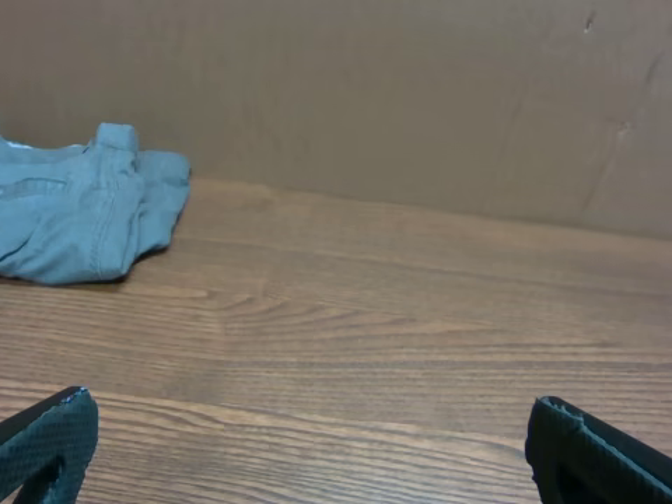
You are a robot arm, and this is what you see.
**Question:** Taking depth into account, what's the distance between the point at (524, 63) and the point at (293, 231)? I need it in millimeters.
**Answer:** 334 mm.

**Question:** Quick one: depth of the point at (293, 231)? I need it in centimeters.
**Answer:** 51.5 cm.

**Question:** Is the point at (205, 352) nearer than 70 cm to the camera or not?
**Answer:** Yes.

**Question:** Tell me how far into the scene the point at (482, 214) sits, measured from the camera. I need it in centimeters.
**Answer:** 64.2 cm.

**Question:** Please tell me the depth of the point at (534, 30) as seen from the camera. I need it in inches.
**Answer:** 20.5 in.

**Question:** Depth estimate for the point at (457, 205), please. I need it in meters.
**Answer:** 0.634 m.

